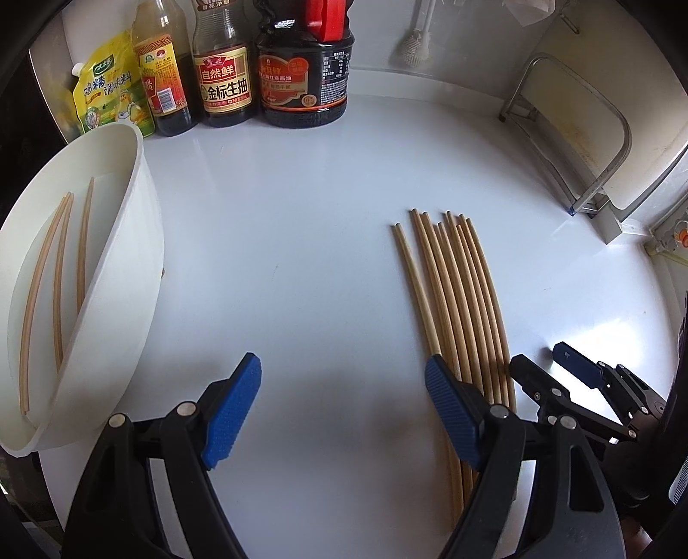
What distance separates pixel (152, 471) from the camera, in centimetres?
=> About 10.7 cm from the camera.
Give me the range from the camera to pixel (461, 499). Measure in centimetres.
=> It's about 11.9 cm away.
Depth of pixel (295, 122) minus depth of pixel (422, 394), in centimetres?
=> It's 8.5 cm farther away.
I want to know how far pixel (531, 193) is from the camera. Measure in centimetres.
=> That's 24.9 cm.
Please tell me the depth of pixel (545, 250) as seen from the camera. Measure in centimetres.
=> Estimated at 21.3 cm.
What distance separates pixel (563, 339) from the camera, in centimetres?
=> 17.5 cm from the camera.
